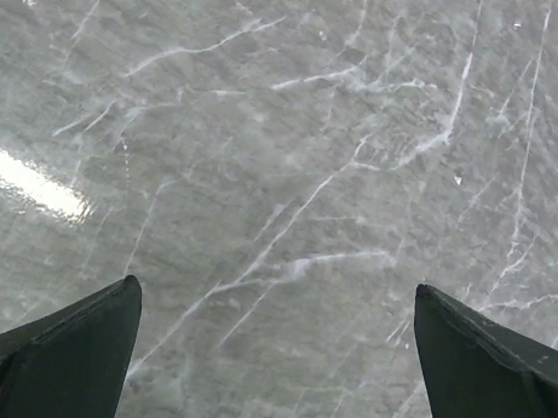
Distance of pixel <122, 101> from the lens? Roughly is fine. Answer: Approx. 30 cm
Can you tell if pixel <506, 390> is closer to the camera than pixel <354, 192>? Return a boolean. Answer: True
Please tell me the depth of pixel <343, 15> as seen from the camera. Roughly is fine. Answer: Approx. 39 cm
